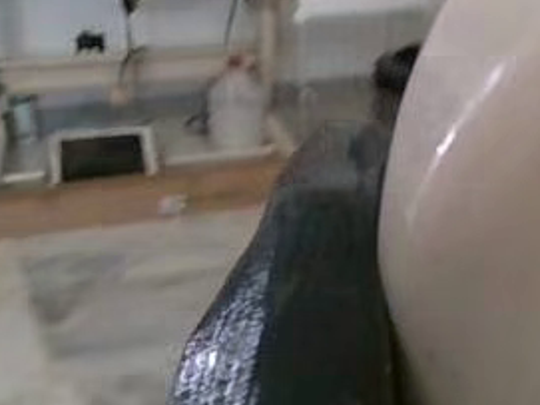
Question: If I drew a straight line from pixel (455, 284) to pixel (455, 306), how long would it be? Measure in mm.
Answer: 2 millimeters

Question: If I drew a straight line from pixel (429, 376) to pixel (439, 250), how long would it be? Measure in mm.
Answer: 13 millimeters

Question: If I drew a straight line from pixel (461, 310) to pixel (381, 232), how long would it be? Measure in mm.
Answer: 9 millimeters

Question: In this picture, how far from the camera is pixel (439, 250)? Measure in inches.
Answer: 2.3 inches

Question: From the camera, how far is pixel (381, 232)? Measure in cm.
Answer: 6.4 centimeters

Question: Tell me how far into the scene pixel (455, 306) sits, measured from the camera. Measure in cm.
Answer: 6.0 centimeters

